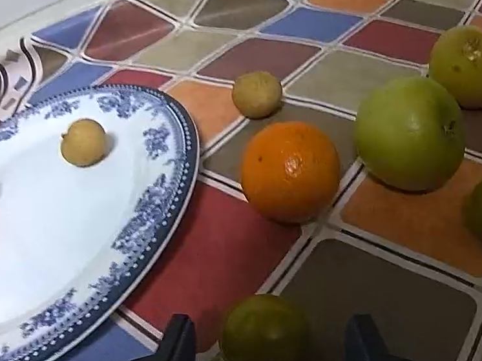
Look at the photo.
The small orange fruit near column 291, row 161 and the green apple near column 409, row 138 sit about 46 mm from each other.
A grasp on the small orange fruit near column 291, row 161 requires a jaw opening of about 38 mm.
